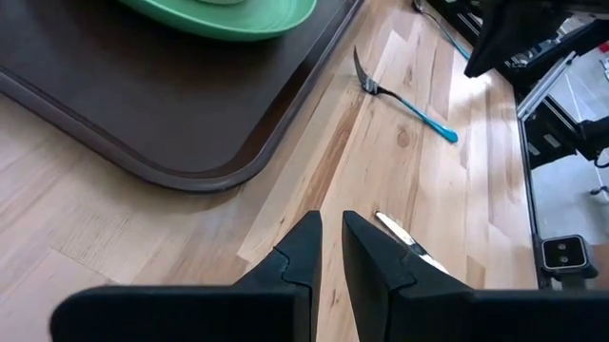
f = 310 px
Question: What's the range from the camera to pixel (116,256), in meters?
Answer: 0.170

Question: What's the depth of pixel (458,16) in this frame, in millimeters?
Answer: 619

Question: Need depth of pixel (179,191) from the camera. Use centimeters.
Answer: 18.4

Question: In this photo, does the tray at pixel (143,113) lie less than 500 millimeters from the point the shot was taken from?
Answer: yep

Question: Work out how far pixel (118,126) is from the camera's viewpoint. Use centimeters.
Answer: 19.6

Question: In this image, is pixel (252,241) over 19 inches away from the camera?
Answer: nope

